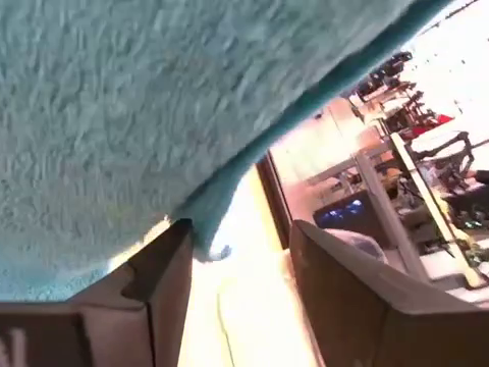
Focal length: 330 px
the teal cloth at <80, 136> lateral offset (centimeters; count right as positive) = -4.2
